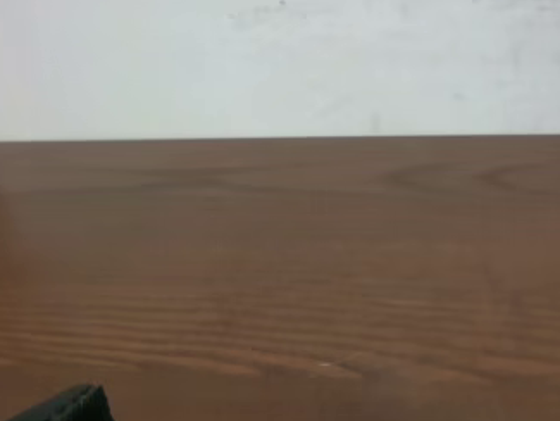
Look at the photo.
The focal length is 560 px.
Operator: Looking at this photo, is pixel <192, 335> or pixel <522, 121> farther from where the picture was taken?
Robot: The farther one is pixel <522, 121>.
